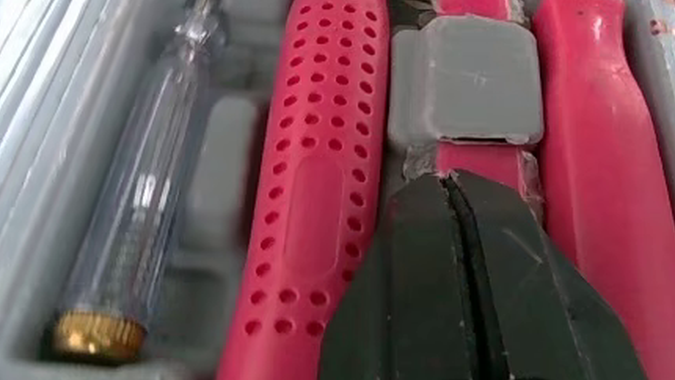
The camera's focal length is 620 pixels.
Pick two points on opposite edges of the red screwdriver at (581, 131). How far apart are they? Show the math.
Physical span: about 2.0 cm
Edge pixels: (544, 139), (650, 117)
Apparent span = sqrt((650 - 544)^2 + (139 - 117)^2) = 108 px
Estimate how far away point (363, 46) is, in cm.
11.1
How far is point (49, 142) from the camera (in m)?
0.090
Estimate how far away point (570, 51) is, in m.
0.117
